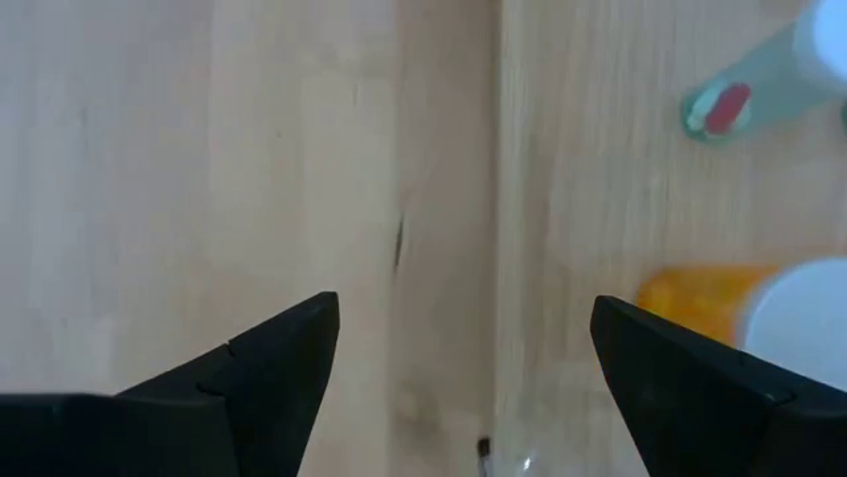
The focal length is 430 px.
To line up with the gripper, the white cap at pixel (822, 21) must be moved to the left in this image.
With respect to the fingertips, the bottle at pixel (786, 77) shows up on the right side of the frame.
